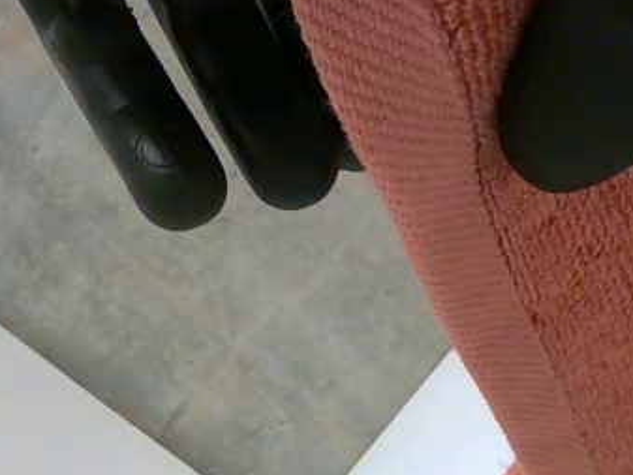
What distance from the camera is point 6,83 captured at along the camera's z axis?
563mm

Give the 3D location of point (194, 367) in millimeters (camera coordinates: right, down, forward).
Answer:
(-94, 101, 589)

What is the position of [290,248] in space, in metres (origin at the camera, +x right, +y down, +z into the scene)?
(-0.019, 0.008, 0.578)

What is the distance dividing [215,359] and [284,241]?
0.108 m

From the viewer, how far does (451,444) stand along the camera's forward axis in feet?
1.509

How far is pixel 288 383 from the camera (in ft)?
1.937

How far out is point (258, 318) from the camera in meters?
0.584

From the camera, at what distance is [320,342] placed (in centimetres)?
58.7

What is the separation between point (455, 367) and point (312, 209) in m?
0.162

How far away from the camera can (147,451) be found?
55.9 centimetres

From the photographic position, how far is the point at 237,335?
0.586 metres

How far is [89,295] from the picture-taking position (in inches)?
22.91

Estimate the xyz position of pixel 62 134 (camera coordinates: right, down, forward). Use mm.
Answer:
(-189, -78, 567)

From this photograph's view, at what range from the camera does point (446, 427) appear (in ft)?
1.600
